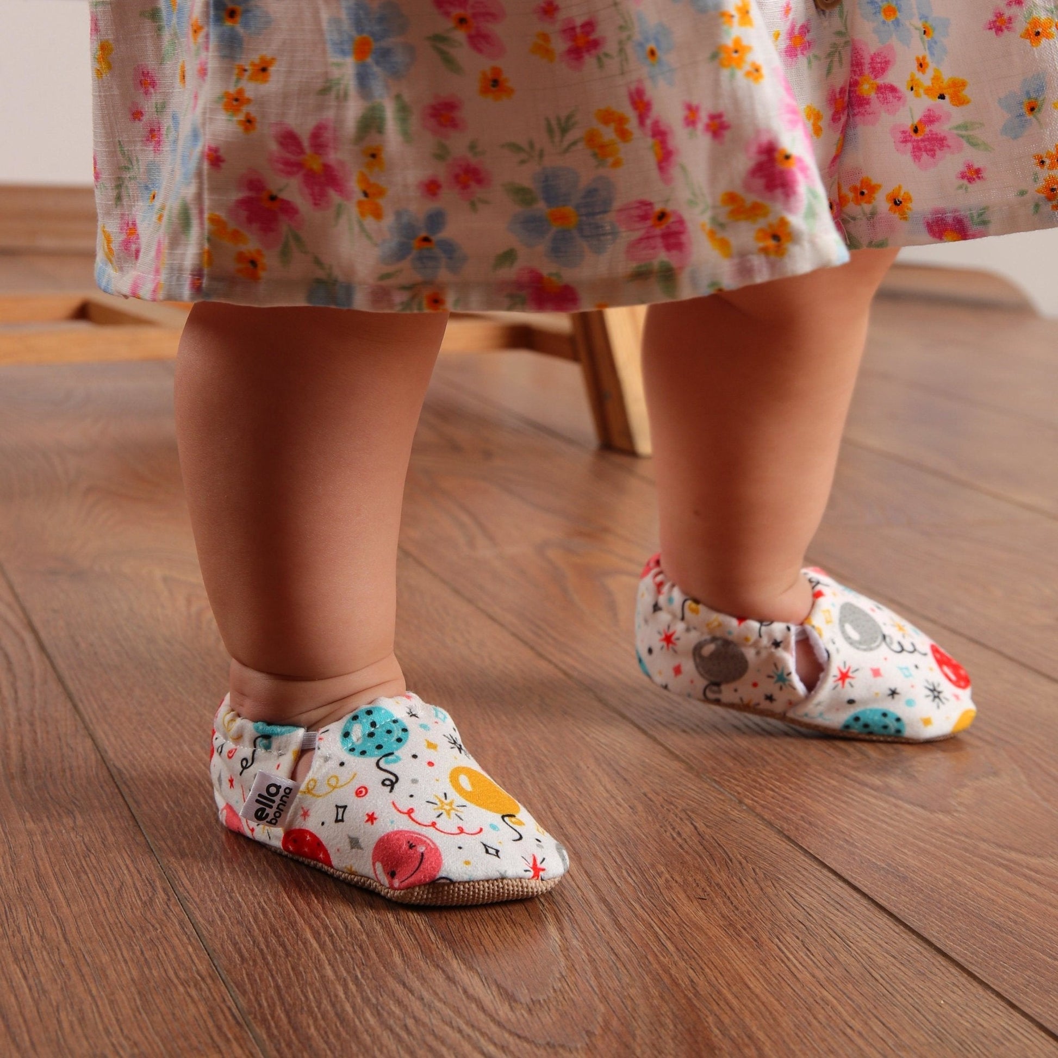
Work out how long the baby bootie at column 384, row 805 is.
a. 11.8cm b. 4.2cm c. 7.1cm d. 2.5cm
a

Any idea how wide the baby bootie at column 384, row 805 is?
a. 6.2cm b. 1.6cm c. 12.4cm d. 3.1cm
a

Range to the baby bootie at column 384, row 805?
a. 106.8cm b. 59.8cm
b

